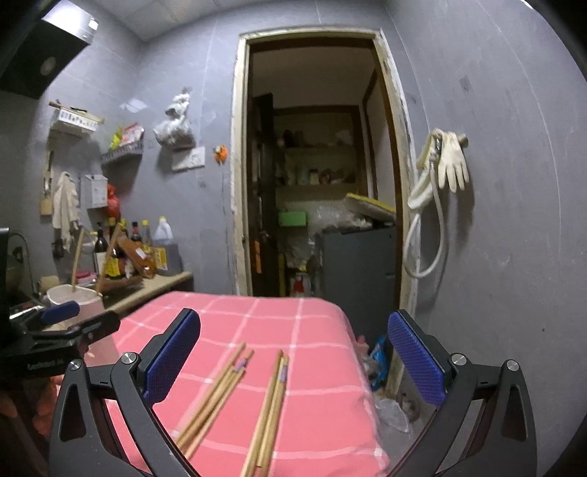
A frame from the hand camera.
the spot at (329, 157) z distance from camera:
210.1 centimetres
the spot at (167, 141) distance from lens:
80.4 centimetres
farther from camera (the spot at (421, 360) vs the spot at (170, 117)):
the spot at (170, 117)
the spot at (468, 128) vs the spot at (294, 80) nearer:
the spot at (468, 128)
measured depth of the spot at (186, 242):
93.3 centimetres
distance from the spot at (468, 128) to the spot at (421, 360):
79.0 centimetres
